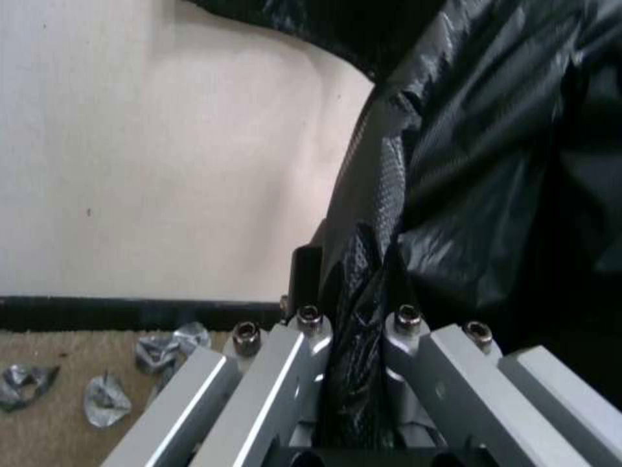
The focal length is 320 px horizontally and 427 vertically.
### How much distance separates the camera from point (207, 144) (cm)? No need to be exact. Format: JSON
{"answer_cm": 37}

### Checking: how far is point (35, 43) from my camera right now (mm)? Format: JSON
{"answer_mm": 278}

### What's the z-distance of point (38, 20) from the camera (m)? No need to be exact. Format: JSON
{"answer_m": 0.27}

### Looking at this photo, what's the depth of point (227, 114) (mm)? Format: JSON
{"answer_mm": 359}

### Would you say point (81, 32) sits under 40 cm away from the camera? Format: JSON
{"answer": true}

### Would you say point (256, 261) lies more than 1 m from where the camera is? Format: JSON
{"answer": false}

